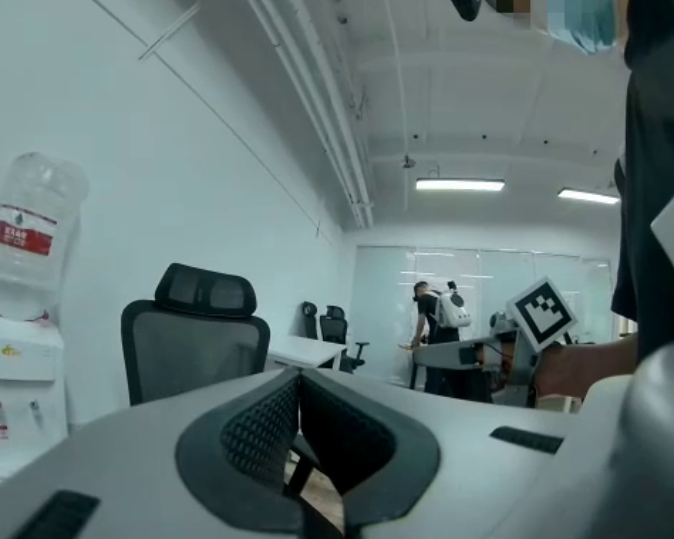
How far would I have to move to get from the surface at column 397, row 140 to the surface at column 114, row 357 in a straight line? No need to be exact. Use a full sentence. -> The actual distance between the surface at column 397, row 140 and the surface at column 114, row 357 is close to 4196 mm.
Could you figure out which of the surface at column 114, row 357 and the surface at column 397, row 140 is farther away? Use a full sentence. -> Between the surface at column 114, row 357 and the surface at column 397, row 140, the greater distance from the camera belongs to the surface at column 397, row 140.
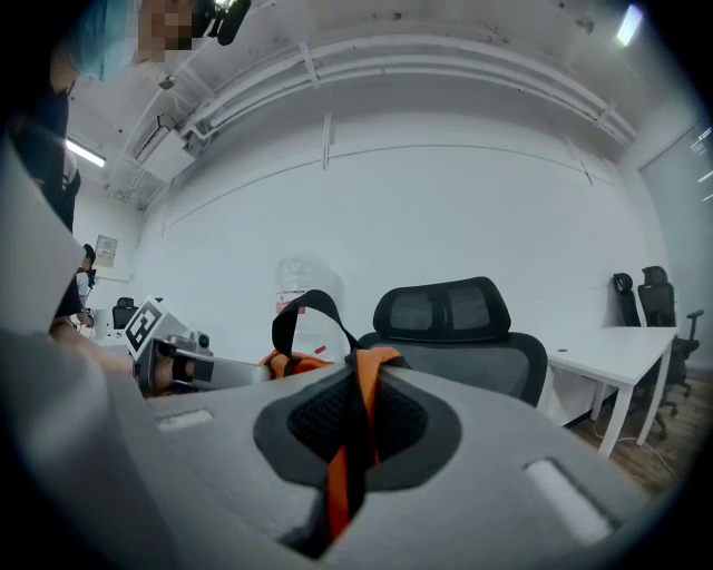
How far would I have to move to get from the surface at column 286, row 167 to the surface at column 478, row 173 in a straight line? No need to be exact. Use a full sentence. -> The actual distance between the surface at column 286, row 167 and the surface at column 478, row 173 is close to 1443 mm.
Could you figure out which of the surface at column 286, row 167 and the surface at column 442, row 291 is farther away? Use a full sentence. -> Between the surface at column 286, row 167 and the surface at column 442, row 291, the greater distance from the camera belongs to the surface at column 286, row 167.
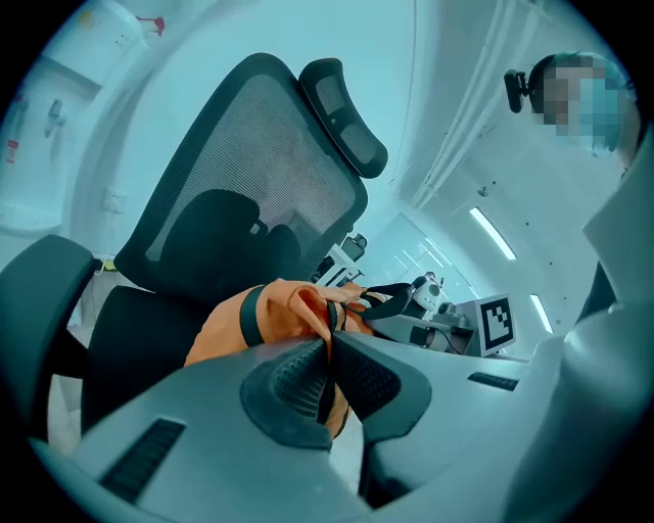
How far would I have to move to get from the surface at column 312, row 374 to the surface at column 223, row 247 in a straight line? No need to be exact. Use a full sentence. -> The actual distance between the surface at column 312, row 374 and the surface at column 223, row 247 is close to 314 mm.
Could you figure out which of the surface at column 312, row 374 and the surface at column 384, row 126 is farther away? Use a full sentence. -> Between the surface at column 312, row 374 and the surface at column 384, row 126, the greater distance from the camera belongs to the surface at column 384, row 126.
